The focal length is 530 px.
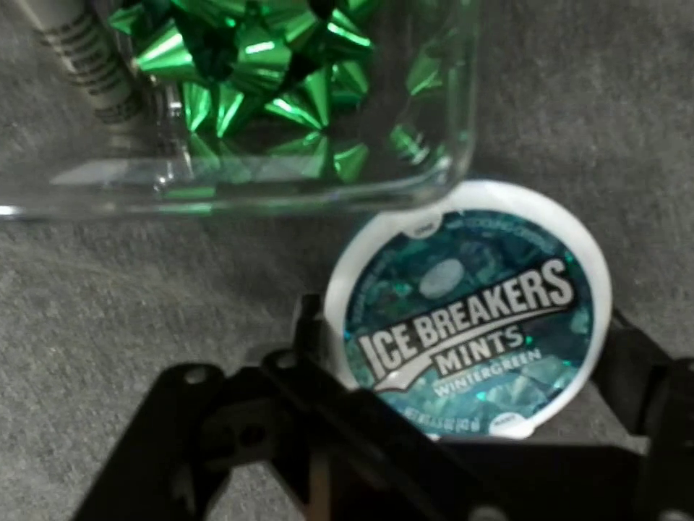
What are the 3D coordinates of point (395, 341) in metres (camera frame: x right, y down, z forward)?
(0.013, 0.022, 0.146)

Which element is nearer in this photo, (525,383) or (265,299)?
(525,383)

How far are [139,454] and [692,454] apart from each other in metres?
0.090

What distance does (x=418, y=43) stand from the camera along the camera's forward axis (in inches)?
5.87

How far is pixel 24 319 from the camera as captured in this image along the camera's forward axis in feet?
0.606

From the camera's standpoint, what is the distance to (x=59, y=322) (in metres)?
0.185

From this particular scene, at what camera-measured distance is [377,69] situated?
15.1 centimetres

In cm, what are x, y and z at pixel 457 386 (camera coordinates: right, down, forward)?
(3.2, 3.6, 15.1)

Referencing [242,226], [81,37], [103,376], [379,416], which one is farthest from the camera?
[103,376]

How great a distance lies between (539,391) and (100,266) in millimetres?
143

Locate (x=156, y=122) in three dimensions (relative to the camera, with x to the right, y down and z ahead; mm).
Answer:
(-54, -40, 154)

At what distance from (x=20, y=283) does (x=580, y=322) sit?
177mm

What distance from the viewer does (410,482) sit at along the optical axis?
0.075 metres

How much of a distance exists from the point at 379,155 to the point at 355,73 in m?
0.028

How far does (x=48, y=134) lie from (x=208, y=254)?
0.192 feet

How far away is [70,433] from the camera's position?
200 mm

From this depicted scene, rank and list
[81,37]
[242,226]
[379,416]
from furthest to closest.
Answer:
[242,226]
[81,37]
[379,416]

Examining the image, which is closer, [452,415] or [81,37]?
[81,37]

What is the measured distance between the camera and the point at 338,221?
0.169 metres

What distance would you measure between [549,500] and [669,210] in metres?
0.120

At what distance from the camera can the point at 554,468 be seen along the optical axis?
89mm

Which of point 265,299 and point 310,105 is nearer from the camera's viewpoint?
point 310,105

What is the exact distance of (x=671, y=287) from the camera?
173 millimetres
